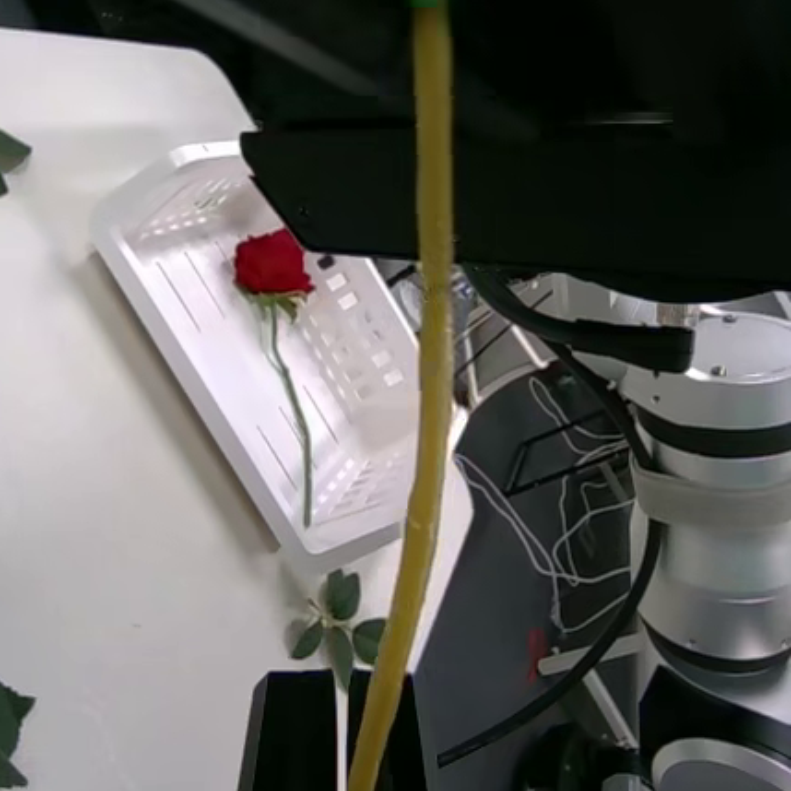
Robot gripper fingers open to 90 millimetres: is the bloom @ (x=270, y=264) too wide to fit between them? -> no
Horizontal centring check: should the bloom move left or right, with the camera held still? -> right
